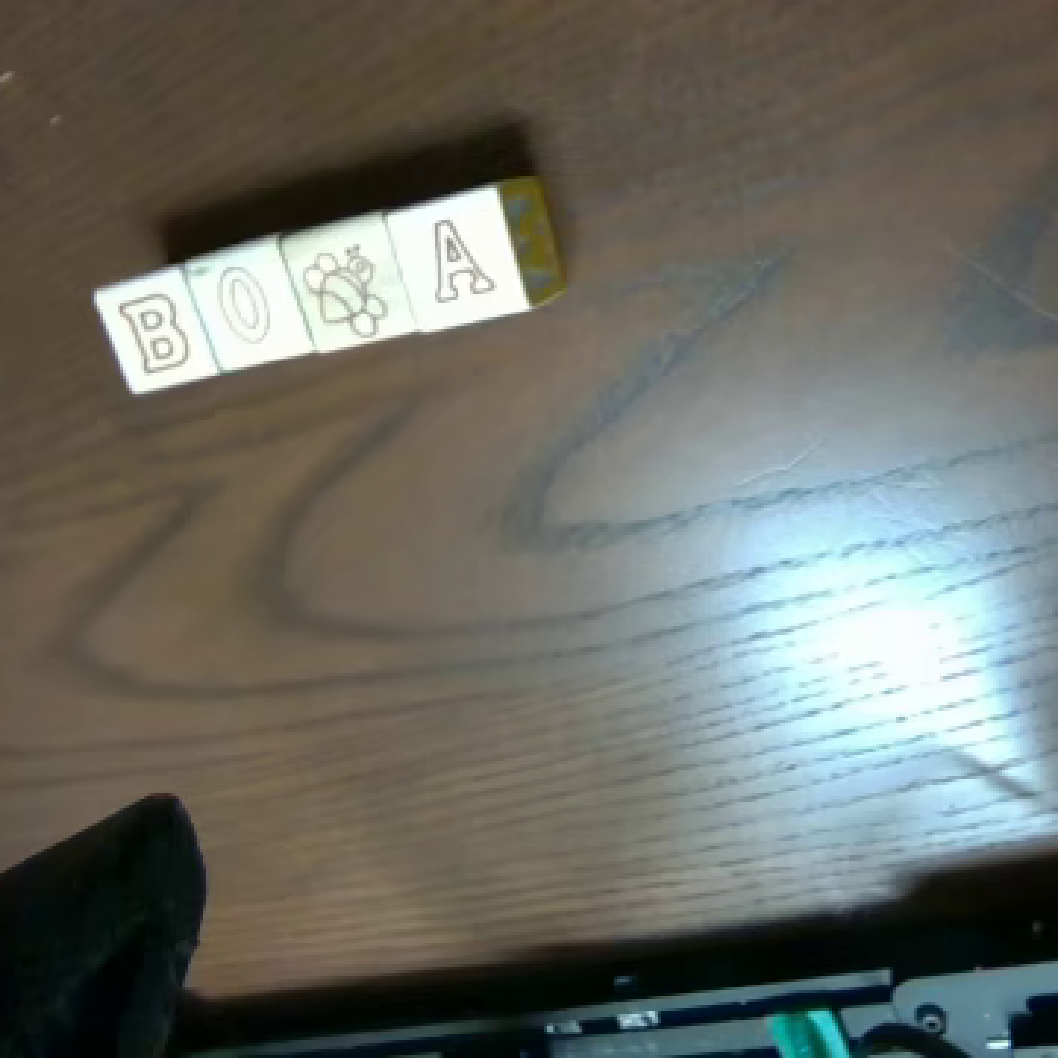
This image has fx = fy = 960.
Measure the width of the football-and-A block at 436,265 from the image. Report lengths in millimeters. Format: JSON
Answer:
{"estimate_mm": 30}
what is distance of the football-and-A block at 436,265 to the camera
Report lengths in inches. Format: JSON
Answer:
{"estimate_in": 8.9}
